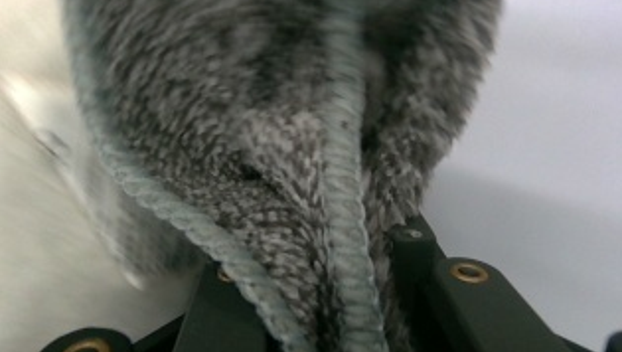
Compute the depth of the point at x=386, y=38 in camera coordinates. 90 millimeters
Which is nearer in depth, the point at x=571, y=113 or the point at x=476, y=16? The point at x=476, y=16
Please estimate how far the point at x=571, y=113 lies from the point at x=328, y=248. 129 millimeters
